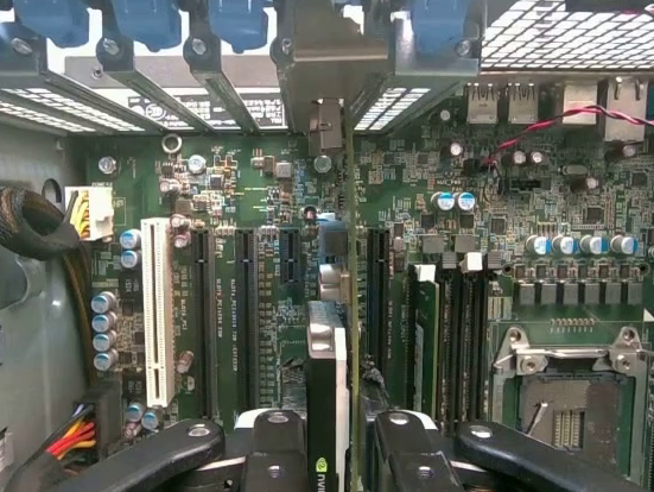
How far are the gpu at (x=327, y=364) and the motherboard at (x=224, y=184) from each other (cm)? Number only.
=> 12.0
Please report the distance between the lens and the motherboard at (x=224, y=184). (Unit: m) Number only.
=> 0.216
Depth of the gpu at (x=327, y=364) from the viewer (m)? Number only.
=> 0.123
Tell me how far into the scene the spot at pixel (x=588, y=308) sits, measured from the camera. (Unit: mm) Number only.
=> 231
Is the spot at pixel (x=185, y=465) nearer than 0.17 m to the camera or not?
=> yes
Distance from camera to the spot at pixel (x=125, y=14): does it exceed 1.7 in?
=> yes
